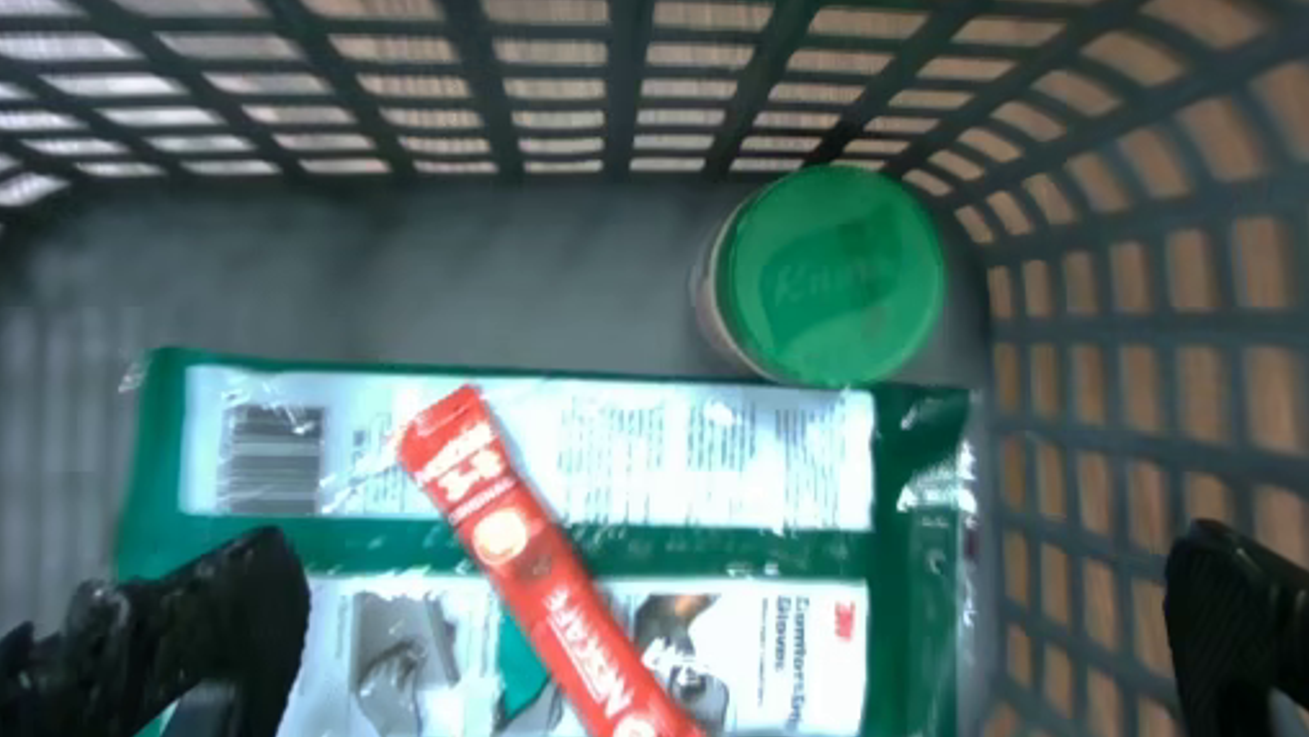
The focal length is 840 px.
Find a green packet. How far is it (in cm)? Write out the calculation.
Pixel: (712, 480)
Edges: (125, 510), (958, 565)
Size in the image = sqrt((958 - 125)^2 + (565 - 510)^2) = 835 px
Real size: about 29.3 cm
Depth = focal length * real size / size in the image = 840 * 29.3 / 835 = 29.5 cm
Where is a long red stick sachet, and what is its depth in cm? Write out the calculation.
Pixel: (454, 454)
Edges: (509, 609), (578, 564)
Size in the image = sqrt((578 - 509)^2 + (609 - 564)^2) = 82 px
Real size: about 2.7 cm
Depth = focal length * real size / size in the image = 840 * 2.7 / 82 = 27.7 cm
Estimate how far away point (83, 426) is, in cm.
27.8
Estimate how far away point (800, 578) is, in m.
0.303
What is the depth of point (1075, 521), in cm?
27.2
